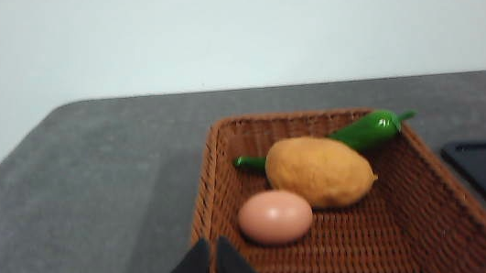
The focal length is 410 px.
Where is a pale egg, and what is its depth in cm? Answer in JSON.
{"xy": [275, 215], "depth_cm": 32.1}
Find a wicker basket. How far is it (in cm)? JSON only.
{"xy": [426, 233], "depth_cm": 31.4}
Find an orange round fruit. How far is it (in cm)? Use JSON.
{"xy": [319, 170], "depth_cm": 34.7}
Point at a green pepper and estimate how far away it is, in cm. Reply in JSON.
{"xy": [366, 129], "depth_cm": 39.6}
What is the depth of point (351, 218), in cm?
36.4
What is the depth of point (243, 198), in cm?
39.9
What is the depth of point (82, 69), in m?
0.724
